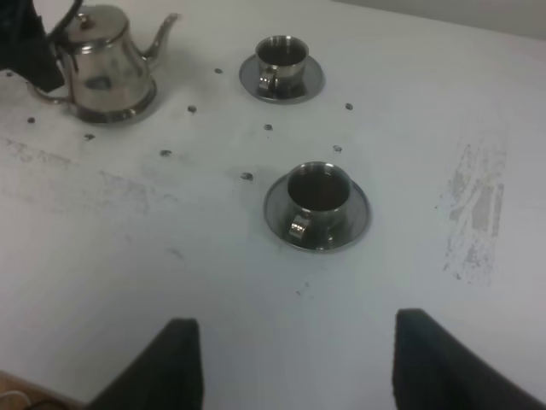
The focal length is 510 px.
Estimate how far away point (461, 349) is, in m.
0.09
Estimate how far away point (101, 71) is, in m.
0.49
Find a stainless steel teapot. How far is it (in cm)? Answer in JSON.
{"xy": [111, 84], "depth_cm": 50.7}
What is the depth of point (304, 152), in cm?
51.9
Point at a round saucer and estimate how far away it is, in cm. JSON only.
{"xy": [249, 73], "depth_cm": 59.2}
